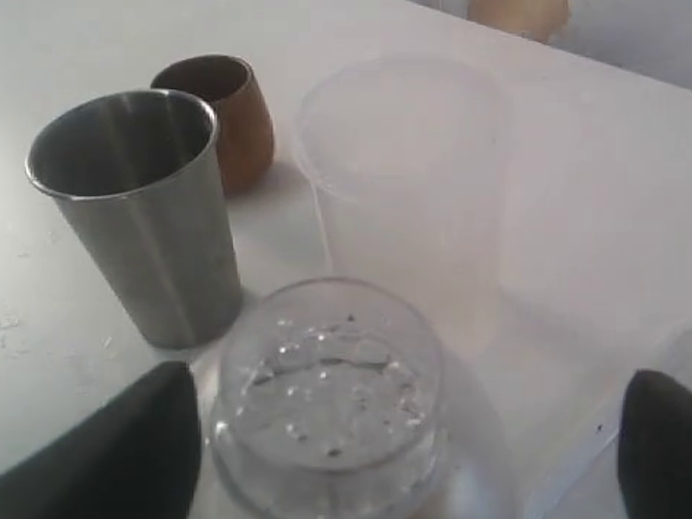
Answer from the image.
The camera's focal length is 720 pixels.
Q1. Give me the side offset to the wooden cup at (220, 79), measured from the fingertips. Measure in centimetres. Count right as positive.
A1. -12.0

Q2. Work out how far the gripper fingertips are from the frosted cup at (386, 204). Measure in centimetres.
A2. 18.9

Q3. How far does the hand need to go straight ahead to be even with the wooden cup at (220, 79) (centimetres)?
A3. 39.8

Q4. Estimate the vertical offset, in the gripper's own frame, from the end-effector axis to the wooden cup at (220, 79). Measure in centimetres. Positive means up.
A4. 0.8

